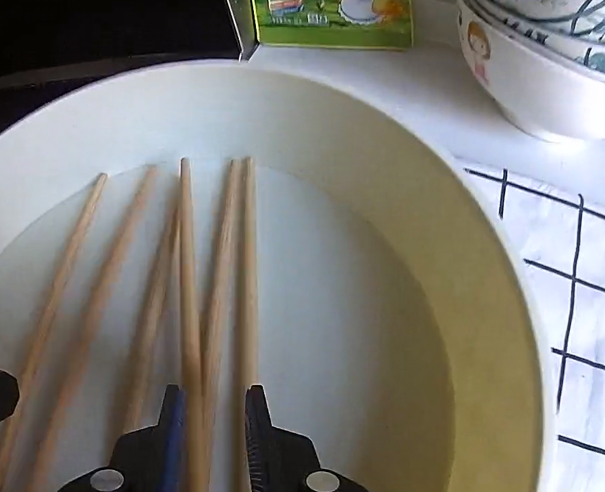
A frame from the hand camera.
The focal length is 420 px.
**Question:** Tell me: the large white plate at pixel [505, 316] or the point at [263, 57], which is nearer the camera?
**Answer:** The large white plate at pixel [505, 316]

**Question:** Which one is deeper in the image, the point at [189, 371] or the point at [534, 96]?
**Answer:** The point at [534, 96]

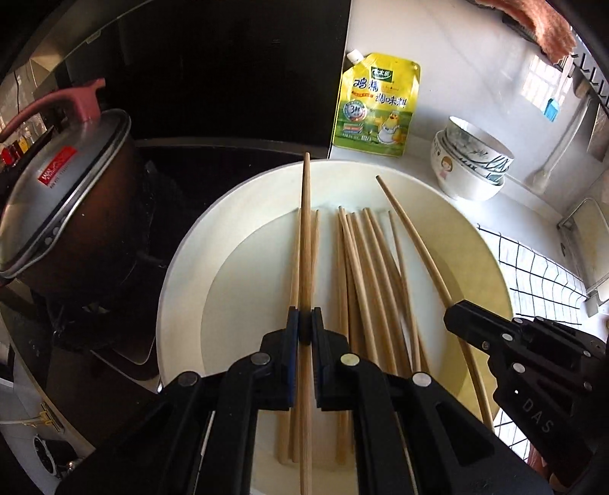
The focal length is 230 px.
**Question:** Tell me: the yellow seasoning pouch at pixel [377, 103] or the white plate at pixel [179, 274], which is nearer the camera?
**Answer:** The white plate

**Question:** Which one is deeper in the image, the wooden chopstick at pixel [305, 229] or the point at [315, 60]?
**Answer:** The point at [315, 60]

